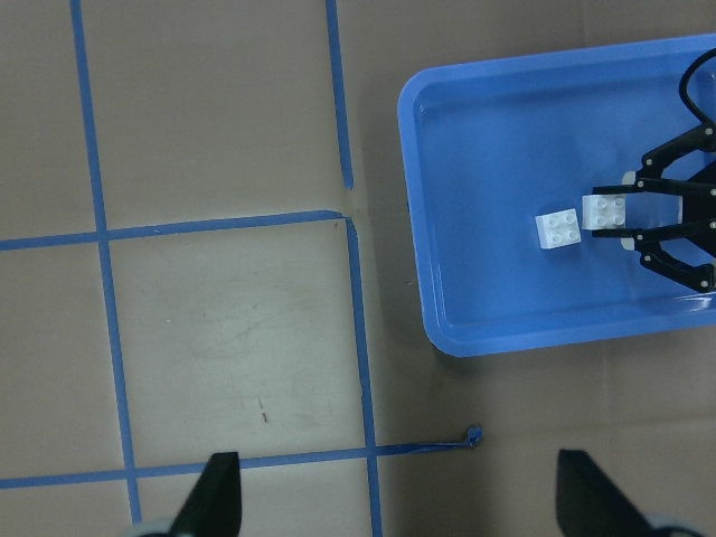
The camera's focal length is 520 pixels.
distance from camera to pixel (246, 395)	0.51 metres
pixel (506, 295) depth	0.51 metres
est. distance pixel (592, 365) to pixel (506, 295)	0.11 metres
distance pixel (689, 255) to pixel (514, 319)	0.18 metres
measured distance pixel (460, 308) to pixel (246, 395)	0.23 metres
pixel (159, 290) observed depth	0.50 metres
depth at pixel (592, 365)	0.51 metres
